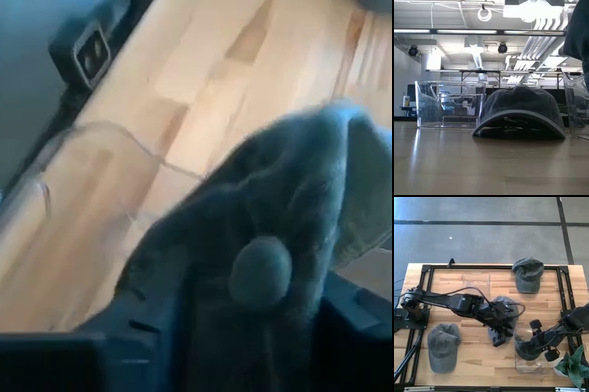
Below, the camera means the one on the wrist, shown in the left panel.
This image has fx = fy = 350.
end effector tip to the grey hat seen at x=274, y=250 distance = 0.031 m
